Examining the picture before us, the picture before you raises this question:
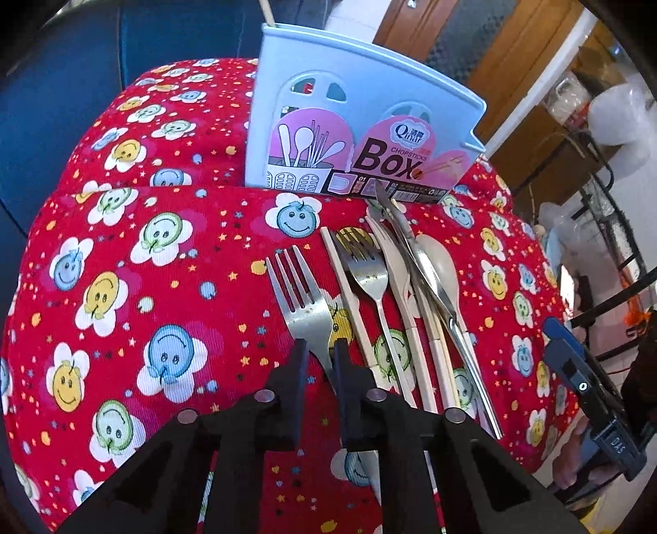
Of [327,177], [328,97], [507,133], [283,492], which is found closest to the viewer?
[283,492]

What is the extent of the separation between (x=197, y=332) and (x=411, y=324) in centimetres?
11.7

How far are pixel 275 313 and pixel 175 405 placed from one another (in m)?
0.071

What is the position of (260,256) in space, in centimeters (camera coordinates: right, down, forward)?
(-3.5, -1.4, 14.1)

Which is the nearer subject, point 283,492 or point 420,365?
point 283,492

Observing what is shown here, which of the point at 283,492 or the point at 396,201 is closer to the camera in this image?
the point at 283,492

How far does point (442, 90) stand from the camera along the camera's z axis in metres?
0.108

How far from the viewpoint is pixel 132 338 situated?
0.102 m

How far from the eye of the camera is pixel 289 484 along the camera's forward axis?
0.093 meters

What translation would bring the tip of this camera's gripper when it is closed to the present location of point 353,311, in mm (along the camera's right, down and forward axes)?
(17, -19, 5)

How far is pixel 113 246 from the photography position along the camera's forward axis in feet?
0.382

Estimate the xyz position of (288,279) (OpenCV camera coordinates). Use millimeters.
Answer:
(-19, -1, 138)

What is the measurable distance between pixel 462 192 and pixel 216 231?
29.0 centimetres

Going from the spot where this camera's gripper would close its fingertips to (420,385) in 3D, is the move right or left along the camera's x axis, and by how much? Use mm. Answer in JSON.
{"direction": "right", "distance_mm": 55}

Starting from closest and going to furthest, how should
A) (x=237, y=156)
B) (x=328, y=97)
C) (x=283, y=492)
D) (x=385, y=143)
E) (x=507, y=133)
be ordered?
(x=283, y=492) → (x=328, y=97) → (x=385, y=143) → (x=237, y=156) → (x=507, y=133)

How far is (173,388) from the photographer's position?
3.91 inches

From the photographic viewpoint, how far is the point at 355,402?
0.258 ft

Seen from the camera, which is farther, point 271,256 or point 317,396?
point 271,256

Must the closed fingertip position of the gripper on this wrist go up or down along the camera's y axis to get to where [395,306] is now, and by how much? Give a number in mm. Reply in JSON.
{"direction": "up", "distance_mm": 20}

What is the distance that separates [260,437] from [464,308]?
0.528 feet

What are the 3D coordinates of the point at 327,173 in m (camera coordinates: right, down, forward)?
(0.003, -0.074, 0.162)

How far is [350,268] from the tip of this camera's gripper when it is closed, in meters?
0.047

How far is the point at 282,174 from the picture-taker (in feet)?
0.520

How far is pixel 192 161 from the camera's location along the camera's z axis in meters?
0.175

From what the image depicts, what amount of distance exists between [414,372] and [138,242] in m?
0.182

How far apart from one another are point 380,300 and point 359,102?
115 mm

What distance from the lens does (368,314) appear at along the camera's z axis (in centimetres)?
14.2
